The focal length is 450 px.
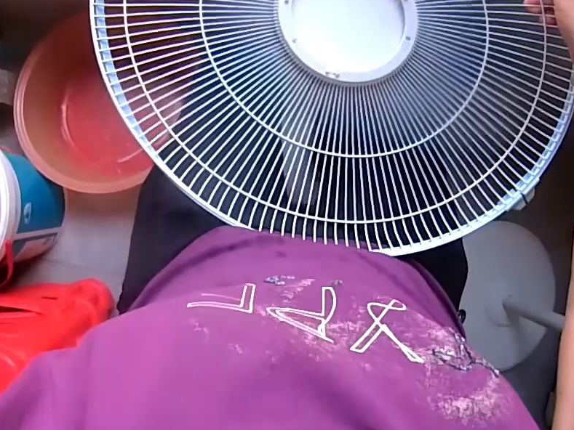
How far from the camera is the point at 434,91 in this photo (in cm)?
42.5

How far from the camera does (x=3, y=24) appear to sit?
3.100ft

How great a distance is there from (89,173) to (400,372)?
0.947 m

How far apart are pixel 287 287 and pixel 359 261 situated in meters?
0.116

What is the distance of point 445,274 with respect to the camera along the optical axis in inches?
19.46

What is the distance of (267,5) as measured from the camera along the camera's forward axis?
1.289 feet

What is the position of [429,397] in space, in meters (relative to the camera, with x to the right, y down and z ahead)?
(0.072, 0.084, 0.199)

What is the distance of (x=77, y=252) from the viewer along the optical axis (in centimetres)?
101.2

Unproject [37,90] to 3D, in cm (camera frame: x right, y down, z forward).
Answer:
(-53.3, -30.5, 86.9)

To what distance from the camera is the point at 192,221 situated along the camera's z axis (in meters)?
0.447

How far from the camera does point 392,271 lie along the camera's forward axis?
36.8cm

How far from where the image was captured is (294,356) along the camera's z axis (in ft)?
0.635

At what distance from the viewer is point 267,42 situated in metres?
0.405

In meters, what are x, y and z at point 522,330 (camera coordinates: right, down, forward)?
(0.597, 0.249, 0.981)
